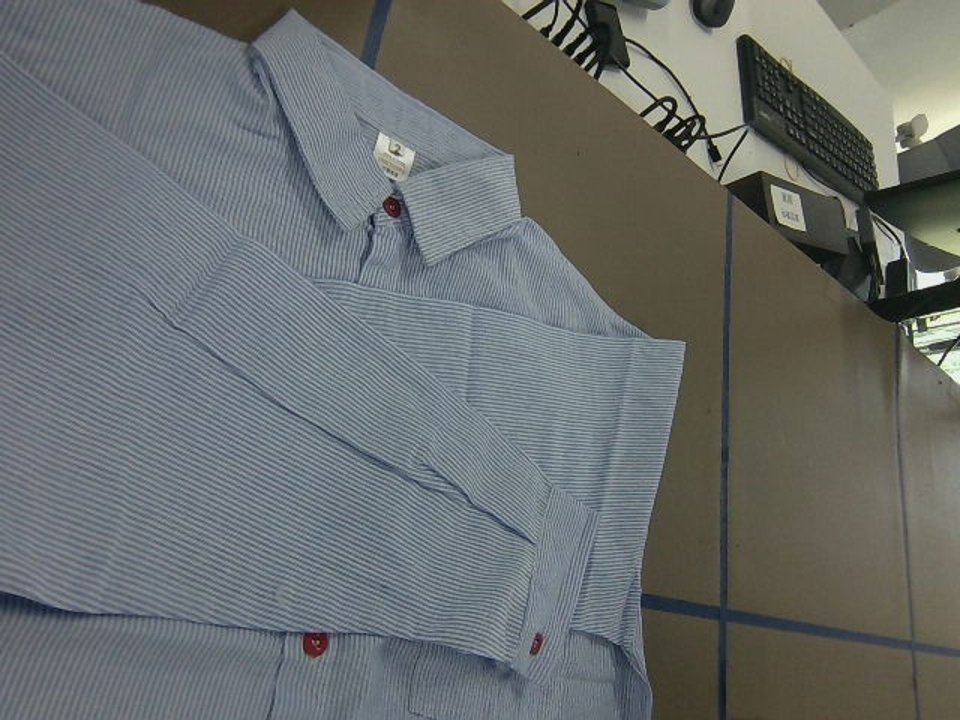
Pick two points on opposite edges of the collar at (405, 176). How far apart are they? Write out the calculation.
Actual size ≈ 15.3 cm
Endpoints: (272, 87), (489, 233)
Size in pixels = √((489 - 272)² + (233 - 87)²) = 262 px
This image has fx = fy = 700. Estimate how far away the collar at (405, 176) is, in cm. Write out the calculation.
Distance from the camera = focal length × actual size / size in pixels = 700 × 15.3 / 262 = 40.9 cm
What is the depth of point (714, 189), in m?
0.68
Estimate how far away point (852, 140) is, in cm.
121.8
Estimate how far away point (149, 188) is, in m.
0.32
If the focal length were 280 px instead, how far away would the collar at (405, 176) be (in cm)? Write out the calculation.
Distance from the camera = focal length × actual size / size in pixels = 280 × 15.3 / 262 = 16.4 cm
